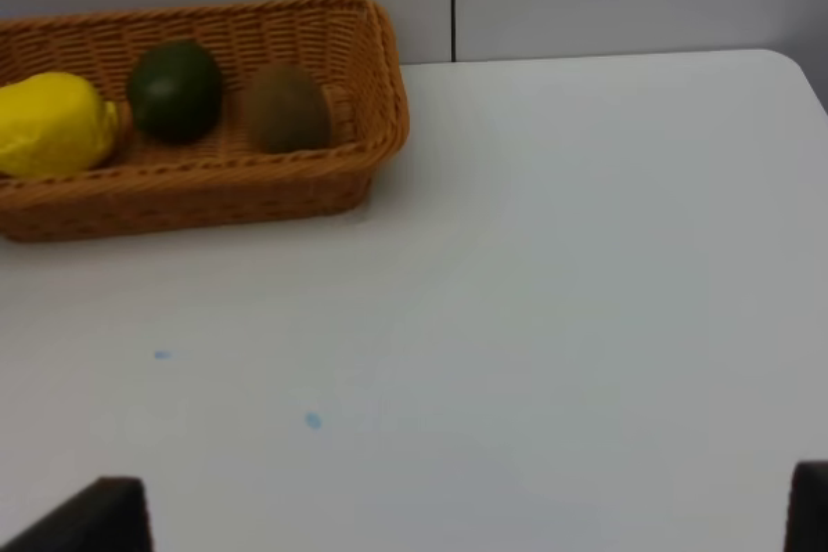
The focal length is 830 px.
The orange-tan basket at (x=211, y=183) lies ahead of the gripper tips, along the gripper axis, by 37.5 cm.
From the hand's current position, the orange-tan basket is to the left.
